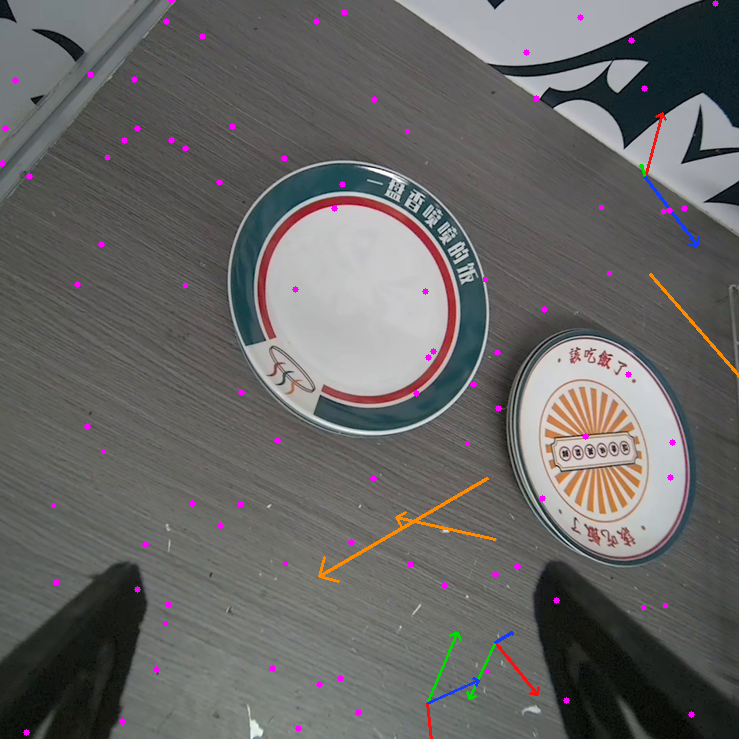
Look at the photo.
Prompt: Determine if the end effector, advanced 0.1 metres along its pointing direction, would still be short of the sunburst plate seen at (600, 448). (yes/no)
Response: yes

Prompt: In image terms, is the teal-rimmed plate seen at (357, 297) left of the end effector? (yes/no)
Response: no

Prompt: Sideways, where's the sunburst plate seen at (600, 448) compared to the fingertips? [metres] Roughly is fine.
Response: 0.23 metres right

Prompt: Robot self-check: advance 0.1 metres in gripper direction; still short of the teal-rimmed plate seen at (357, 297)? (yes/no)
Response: yes

